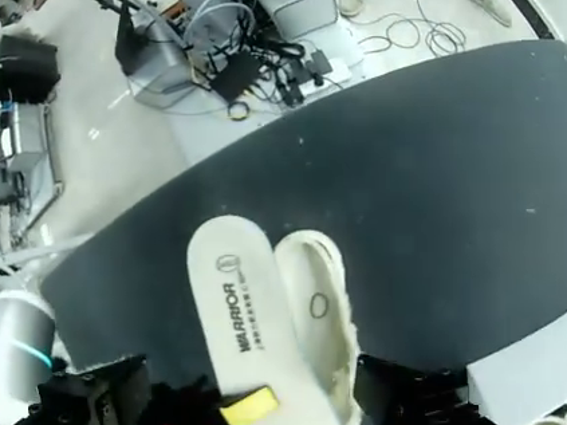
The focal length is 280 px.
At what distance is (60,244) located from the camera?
1122 millimetres

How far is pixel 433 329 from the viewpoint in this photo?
0.298 m

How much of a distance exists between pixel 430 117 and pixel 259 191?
0.225 metres

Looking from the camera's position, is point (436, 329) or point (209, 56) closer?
point (436, 329)

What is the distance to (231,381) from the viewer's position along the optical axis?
0.181m

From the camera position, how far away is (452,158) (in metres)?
0.282

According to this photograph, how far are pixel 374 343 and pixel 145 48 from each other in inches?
44.18

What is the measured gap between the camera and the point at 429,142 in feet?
0.944

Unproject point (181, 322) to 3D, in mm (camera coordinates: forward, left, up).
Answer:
(377, 150, -160)

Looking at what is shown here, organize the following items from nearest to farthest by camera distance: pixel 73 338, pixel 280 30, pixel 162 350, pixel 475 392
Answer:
pixel 475 392
pixel 162 350
pixel 73 338
pixel 280 30

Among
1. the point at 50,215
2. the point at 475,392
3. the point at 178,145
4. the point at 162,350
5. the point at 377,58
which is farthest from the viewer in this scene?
the point at 50,215

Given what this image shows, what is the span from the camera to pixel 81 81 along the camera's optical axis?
4.382ft

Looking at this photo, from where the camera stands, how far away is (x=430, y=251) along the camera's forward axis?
11.61 inches

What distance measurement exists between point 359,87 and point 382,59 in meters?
0.864

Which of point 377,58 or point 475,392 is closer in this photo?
point 475,392

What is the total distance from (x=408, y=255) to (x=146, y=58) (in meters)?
1.032

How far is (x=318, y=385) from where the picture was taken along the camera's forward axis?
0.171 metres

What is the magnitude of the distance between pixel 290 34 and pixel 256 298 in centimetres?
102.3

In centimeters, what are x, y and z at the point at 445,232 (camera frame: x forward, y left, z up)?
(29.0, -18.8, -1.5)

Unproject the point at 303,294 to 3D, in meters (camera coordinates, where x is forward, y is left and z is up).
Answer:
(0.321, -0.025, -0.095)

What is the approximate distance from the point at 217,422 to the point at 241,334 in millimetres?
75

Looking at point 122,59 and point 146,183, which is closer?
point 122,59

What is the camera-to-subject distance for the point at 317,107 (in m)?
0.316
